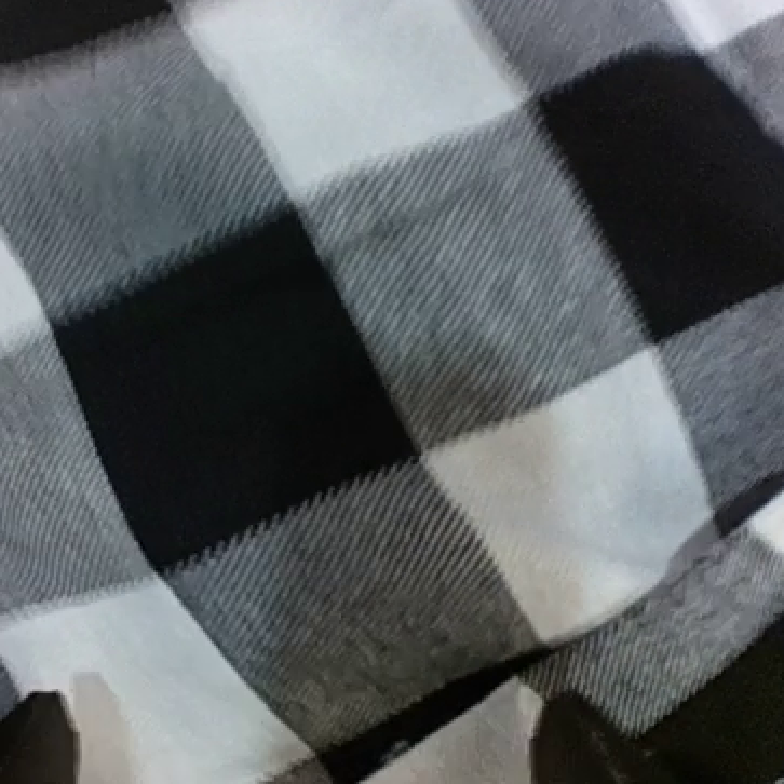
Only counting the approach direction, the cloth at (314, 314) is forward of the fingertip plane by 0.03 m.
Measured in the wrist cam image, the cloth's vertical distance from the end effector's aim line is 0.05 m up.
